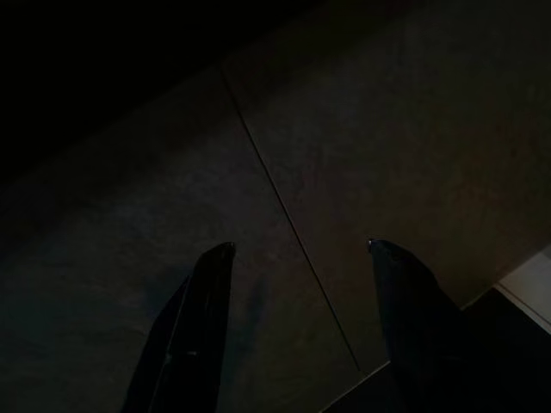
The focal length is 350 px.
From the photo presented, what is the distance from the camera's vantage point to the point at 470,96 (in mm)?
355

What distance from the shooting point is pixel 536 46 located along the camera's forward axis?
36.0 centimetres

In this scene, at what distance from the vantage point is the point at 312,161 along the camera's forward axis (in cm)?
30.5

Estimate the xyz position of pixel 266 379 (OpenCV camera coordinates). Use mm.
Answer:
(-16, 273, 517)

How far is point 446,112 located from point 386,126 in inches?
3.05

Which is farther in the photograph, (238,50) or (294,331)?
(294,331)

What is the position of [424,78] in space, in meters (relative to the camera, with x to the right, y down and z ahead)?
(0.132, -0.106, 0.312)

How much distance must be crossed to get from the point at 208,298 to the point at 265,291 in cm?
30.8

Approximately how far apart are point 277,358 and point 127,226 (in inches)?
13.14

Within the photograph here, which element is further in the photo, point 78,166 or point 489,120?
point 489,120

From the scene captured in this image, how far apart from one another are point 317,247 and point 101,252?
8.35 inches

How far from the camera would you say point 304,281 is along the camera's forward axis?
0.405 metres

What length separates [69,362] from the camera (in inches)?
11.97

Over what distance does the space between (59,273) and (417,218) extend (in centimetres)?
38.7

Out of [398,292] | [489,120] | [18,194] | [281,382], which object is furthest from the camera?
[281,382]

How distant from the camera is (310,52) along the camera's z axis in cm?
24.6

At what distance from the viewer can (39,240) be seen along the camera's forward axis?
231 millimetres

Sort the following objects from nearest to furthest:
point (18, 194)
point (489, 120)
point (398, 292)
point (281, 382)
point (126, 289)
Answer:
point (398, 292) → point (18, 194) → point (126, 289) → point (489, 120) → point (281, 382)

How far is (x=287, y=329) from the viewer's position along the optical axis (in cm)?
45.4

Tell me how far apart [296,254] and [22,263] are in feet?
0.772

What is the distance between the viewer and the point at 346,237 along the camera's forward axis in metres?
0.392

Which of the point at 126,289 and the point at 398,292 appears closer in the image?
the point at 398,292

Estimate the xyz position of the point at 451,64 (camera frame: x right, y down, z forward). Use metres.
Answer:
(0.159, -0.121, 0.317)
